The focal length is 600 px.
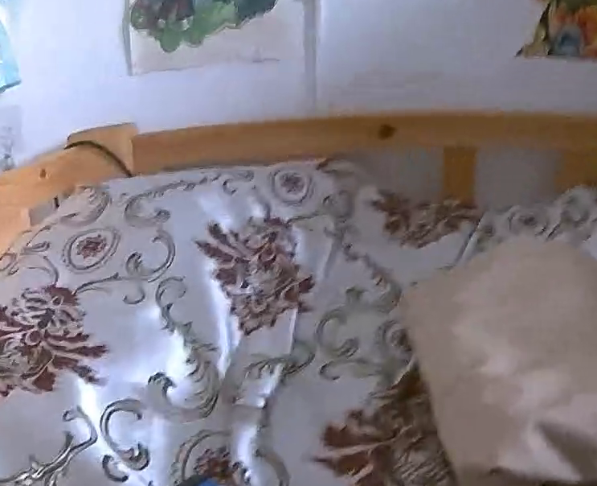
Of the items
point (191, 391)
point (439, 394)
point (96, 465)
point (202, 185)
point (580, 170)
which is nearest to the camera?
point (96, 465)

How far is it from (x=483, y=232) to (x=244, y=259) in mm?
334

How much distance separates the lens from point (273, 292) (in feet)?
2.14

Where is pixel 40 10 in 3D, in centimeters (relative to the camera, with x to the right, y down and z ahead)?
(-45.6, -40.9, 91.5)

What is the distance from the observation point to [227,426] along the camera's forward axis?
1.539 feet

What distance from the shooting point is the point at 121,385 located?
463 mm

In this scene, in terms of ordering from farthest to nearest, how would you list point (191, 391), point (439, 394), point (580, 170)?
1. point (580, 170)
2. point (191, 391)
3. point (439, 394)

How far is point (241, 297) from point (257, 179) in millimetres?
232

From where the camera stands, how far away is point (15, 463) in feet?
1.15

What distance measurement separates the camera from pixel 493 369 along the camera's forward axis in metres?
0.39

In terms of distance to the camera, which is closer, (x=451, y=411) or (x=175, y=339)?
(x=451, y=411)

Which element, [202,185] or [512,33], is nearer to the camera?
[202,185]

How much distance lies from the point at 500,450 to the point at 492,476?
0.03 metres

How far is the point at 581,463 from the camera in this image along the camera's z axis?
320 mm

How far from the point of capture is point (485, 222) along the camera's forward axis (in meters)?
0.83

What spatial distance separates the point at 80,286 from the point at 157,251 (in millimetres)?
98

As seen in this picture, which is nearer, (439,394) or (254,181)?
(439,394)

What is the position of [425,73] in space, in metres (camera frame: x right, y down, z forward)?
(0.190, -0.271, 0.910)

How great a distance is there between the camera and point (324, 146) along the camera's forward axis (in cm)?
88.9

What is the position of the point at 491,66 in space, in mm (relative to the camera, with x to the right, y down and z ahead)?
(294, -290, 896)

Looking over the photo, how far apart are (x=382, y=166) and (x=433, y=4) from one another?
0.904 feet

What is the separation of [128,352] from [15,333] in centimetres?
10.9

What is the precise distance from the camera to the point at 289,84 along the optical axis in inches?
36.59
